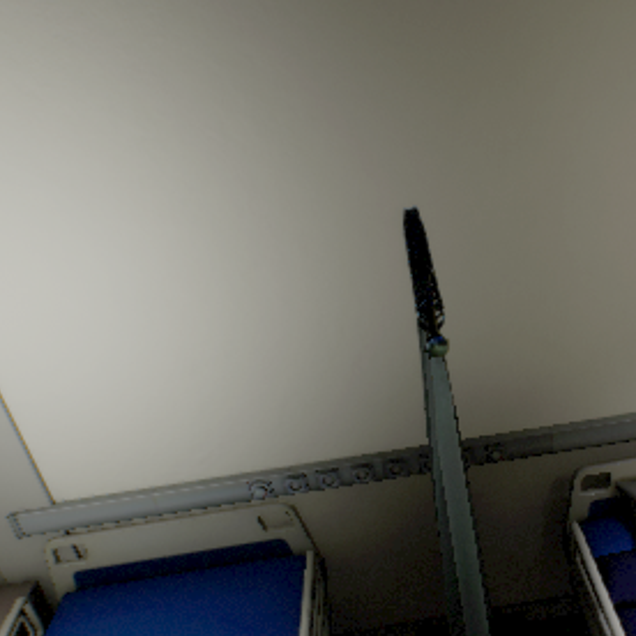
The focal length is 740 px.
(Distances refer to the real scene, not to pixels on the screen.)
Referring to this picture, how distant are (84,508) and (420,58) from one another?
197 centimetres

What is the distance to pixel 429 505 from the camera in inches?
113

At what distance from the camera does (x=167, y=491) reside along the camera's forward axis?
2853 millimetres

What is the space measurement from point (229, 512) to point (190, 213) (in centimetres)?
113

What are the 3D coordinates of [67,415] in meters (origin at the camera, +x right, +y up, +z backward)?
(-0.83, -0.36, -2.80)

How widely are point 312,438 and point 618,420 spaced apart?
1165 mm

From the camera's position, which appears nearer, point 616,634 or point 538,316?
point 616,634

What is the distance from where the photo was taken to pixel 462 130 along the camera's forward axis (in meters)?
2.32

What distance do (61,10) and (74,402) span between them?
1222 millimetres

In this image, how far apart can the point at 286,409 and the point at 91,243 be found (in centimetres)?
82

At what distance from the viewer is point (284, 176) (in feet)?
7.93

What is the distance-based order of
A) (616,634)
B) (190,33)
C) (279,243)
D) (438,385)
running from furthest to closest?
(279,243), (190,33), (616,634), (438,385)

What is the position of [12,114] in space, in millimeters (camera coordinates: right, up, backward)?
(-819, 552, -2417)

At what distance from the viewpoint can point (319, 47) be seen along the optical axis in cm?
227

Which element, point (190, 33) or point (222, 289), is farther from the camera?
point (222, 289)

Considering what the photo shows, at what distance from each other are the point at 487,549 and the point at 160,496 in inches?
51.5

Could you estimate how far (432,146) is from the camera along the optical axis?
2.34 m

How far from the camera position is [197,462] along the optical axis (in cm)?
285

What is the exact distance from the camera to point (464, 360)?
8.58 ft

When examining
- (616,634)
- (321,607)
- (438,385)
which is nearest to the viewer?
(438,385)

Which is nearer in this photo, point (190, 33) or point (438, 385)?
point (438, 385)

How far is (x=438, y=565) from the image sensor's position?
2.99m

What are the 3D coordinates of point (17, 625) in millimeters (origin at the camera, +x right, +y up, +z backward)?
(-1037, -1113, -2801)
